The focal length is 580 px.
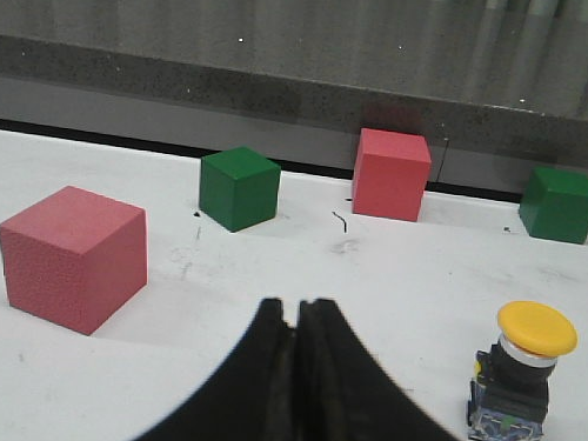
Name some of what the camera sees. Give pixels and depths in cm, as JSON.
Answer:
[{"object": "green cube", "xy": [239, 188], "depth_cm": 44.6}, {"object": "red cube", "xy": [392, 173], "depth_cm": 49.0}]

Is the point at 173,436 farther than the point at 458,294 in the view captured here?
No

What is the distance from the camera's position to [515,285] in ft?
1.462

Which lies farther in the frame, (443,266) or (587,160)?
(587,160)

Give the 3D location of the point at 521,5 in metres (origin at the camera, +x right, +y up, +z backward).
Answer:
(0.424, 0.401, -1.067)

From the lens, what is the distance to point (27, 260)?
1.094 feet

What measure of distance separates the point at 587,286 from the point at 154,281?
1.090 ft

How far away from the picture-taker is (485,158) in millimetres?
553

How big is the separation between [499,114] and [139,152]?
345 millimetres

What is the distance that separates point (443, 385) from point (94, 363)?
201mm

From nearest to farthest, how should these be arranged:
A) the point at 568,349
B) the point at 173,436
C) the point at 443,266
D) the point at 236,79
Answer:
the point at 173,436 → the point at 568,349 → the point at 443,266 → the point at 236,79

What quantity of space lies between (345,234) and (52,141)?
305 mm

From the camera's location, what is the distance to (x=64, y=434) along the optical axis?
28.6 cm

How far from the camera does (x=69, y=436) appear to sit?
285 millimetres

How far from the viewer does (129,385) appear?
31.6 cm

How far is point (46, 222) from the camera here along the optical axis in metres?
0.338

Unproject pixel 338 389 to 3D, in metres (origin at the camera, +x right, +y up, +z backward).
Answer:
(0.006, -0.024, -0.083)

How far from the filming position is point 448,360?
0.362 metres
